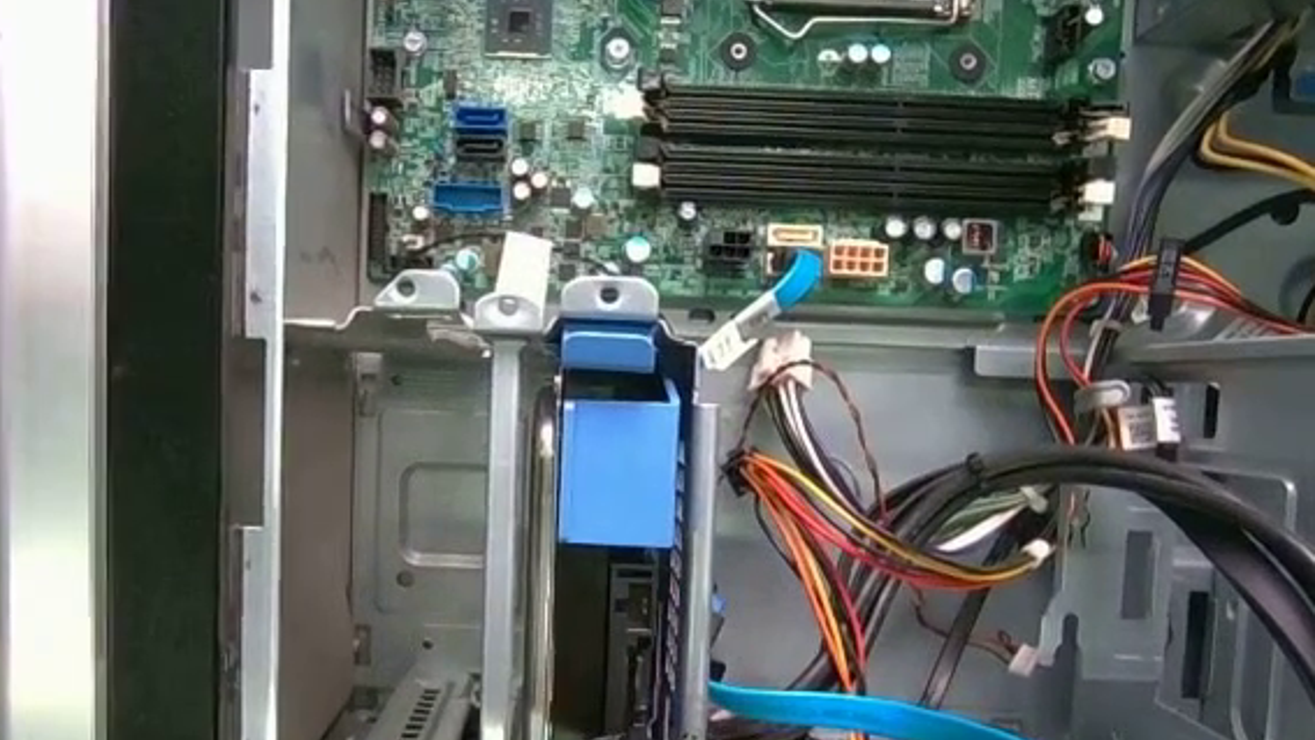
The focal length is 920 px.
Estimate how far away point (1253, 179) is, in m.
0.307
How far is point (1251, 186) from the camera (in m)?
0.308
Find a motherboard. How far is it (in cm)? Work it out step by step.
Position in the image: (683, 77)
Endpoints: (365, 96), (1119, 96)
Size in the image = 1119 − 365 = 754 px
Actual size ≈ 24.4 cm
Distance from the camera = focal length × actual size / size in the image = 920 × 24.4 / 754 = 29.8 cm
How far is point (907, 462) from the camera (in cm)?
31.6
